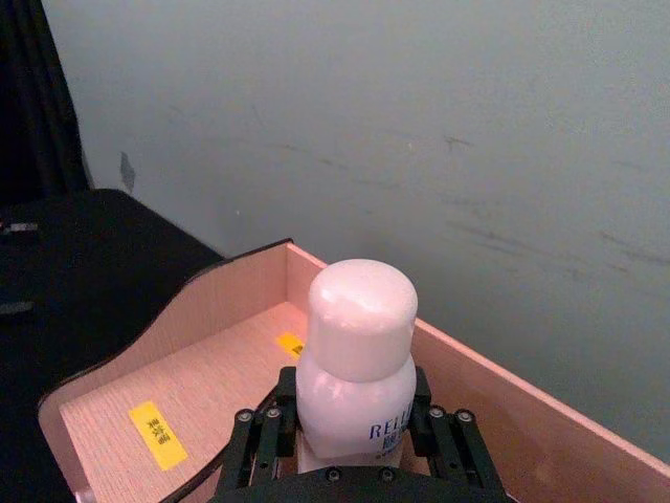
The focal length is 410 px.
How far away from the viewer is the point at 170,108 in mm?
546

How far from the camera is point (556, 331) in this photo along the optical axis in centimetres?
28.0

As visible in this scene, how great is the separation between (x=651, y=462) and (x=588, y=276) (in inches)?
4.54

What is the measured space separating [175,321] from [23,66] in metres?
0.748

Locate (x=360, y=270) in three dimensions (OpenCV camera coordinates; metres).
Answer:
(0.009, 0.006, 0.130)

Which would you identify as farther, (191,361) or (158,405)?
(191,361)

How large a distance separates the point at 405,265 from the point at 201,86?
32.1 centimetres

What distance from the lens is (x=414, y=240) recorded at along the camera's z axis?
1.111ft

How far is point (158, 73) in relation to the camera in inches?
21.10

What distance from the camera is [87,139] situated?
32.27 inches

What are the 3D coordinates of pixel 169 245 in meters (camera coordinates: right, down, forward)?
(-0.236, -0.009, 0.593)

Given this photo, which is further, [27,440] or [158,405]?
[27,440]

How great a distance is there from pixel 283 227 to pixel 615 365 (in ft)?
1.062

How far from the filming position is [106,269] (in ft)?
1.742

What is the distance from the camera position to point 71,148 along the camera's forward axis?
2.745 ft

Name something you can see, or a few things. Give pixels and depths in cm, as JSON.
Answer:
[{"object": "cap", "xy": [359, 326], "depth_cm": 11.5}]

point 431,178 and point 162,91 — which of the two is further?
point 162,91

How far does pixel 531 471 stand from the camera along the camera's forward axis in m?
0.212
